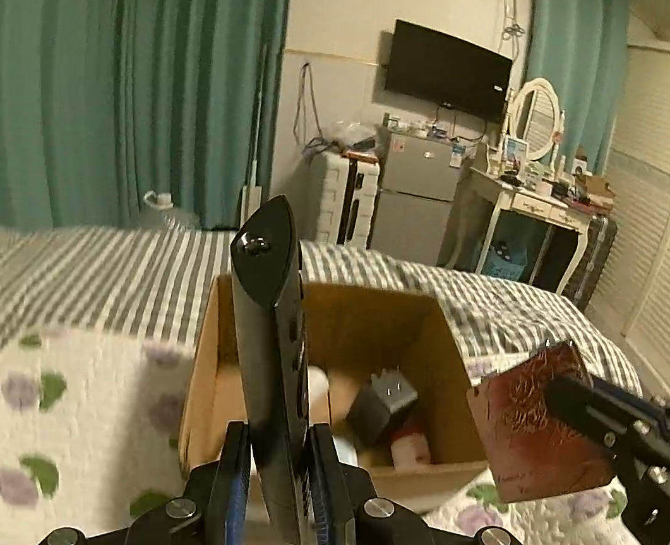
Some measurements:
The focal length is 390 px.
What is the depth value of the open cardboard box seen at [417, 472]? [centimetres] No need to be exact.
That's 22 centimetres.
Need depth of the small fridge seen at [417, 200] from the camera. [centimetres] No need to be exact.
I'd estimate 193 centimetres.
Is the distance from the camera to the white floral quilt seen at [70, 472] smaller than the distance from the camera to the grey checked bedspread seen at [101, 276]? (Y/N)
Y
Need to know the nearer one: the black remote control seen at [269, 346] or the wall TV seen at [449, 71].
The black remote control is closest.
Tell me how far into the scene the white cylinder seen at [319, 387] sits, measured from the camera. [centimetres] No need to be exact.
36 centimetres from the camera.
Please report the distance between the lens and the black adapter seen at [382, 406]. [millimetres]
The black adapter seen at [382, 406] sits about 312 millimetres away.
